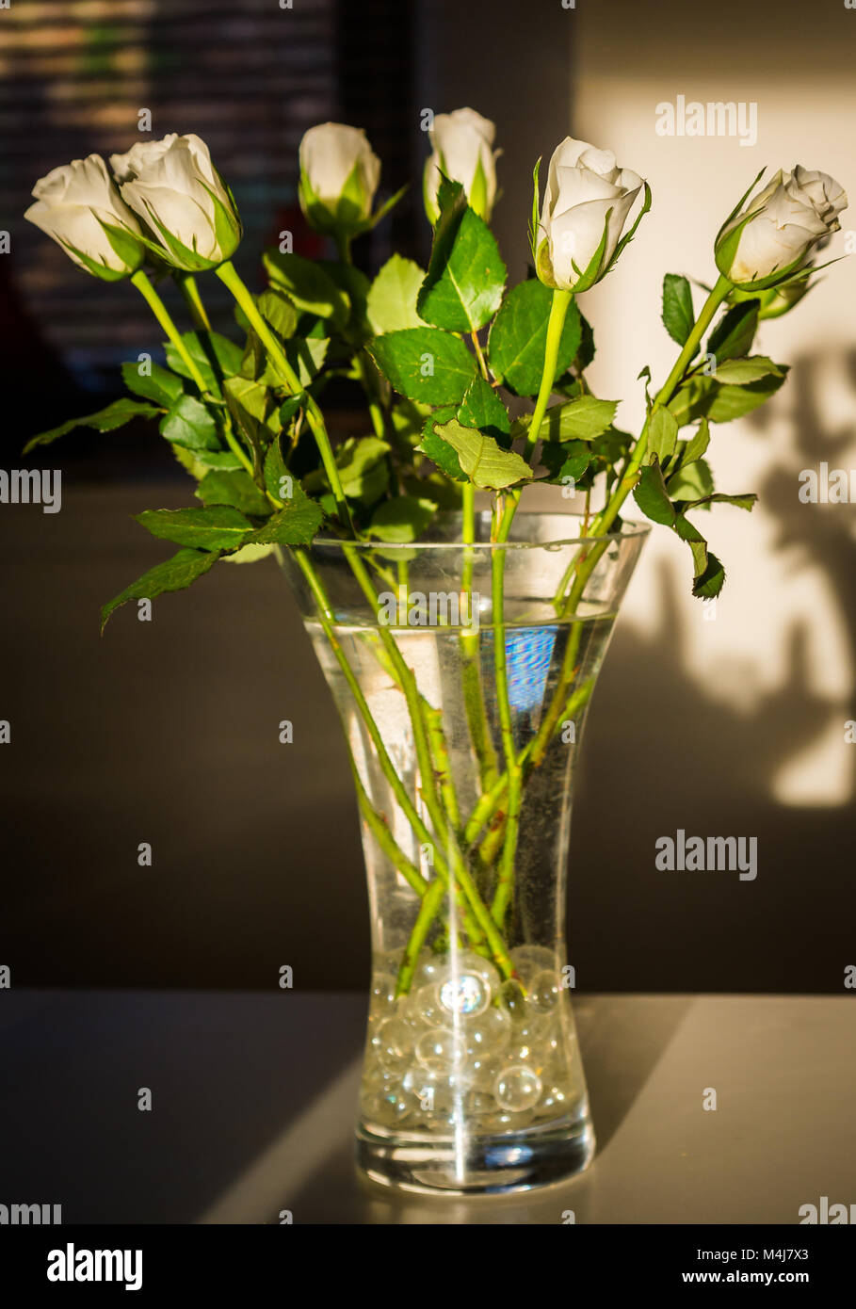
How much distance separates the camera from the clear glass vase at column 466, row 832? 88.3 centimeters
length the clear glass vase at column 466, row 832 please 29.0 centimeters
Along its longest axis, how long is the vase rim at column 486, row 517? 15.0 centimeters
